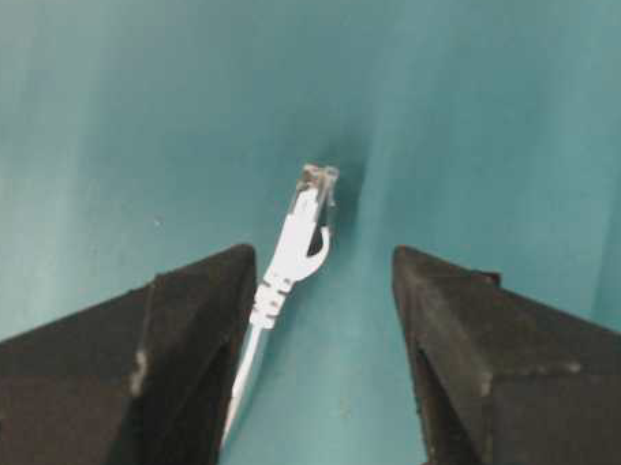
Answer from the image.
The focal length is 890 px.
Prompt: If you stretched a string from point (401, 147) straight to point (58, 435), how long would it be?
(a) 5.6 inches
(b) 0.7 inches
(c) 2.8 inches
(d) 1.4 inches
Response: (a) 5.6 inches

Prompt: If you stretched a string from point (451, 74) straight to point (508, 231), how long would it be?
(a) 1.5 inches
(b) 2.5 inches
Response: (a) 1.5 inches

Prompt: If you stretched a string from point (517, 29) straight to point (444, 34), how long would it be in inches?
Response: 0.7 inches

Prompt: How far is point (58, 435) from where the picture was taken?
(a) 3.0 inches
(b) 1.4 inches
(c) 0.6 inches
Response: (a) 3.0 inches

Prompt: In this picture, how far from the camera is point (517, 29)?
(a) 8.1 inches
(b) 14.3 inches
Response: (a) 8.1 inches

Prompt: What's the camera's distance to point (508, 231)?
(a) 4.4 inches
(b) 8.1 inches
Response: (b) 8.1 inches

